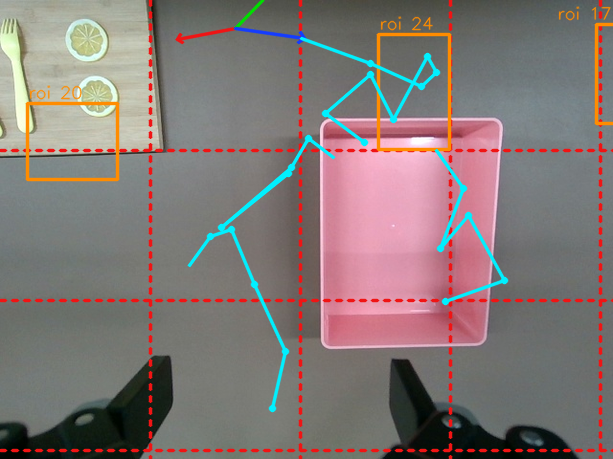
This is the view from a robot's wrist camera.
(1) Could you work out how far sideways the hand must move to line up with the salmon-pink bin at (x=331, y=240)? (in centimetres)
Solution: That's 5.1 centimetres right.
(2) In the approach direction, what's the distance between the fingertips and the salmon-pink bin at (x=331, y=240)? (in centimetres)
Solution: Looks like 44.6 centimetres.
